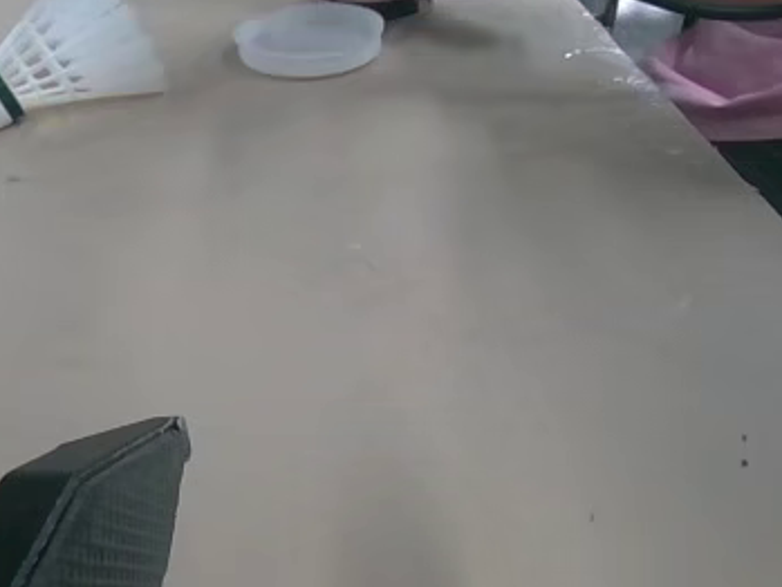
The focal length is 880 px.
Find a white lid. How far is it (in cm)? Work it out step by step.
Pixel: (308, 39)
Opposite edges: (236, 40), (382, 40)
Size in the image = 382 − 236 = 146 px
Physical size ≈ 6.6 cm
Distance from the camera = focal length × physical size / size in the image = 880 × 6.6 / 146 = 39.8 cm
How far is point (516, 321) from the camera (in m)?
0.239
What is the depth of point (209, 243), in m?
0.278
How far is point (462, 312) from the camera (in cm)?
24.3
